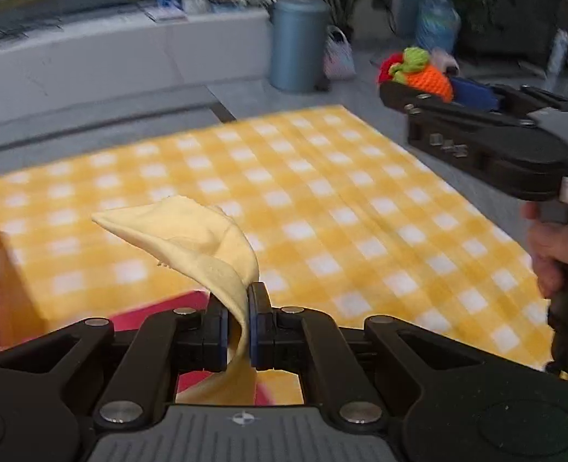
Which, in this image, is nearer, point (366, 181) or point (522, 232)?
point (366, 181)

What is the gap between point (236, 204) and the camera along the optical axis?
0.468 metres

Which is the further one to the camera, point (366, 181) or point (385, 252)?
point (366, 181)

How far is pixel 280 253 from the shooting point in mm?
419

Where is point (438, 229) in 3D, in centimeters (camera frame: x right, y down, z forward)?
(18.7, 0.1, 47.3)

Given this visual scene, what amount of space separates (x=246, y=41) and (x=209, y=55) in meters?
0.180

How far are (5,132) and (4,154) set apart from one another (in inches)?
7.20

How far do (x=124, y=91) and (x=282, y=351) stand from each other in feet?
5.599

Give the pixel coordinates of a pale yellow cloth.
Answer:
[194,246]

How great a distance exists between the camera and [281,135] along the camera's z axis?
1.960ft

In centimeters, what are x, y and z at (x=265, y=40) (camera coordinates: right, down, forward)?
(-7.0, -86.0, 171.5)

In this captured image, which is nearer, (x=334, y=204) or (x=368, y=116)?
(x=334, y=204)

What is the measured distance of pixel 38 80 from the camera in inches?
52.11

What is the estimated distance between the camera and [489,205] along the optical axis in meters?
1.247

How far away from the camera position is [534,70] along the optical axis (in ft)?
8.900

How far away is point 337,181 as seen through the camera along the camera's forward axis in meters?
0.521

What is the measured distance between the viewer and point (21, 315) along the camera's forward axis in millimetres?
240

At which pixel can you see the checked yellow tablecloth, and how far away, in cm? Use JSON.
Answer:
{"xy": [295, 203], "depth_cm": 47.9}

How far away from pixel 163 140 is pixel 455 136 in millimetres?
465
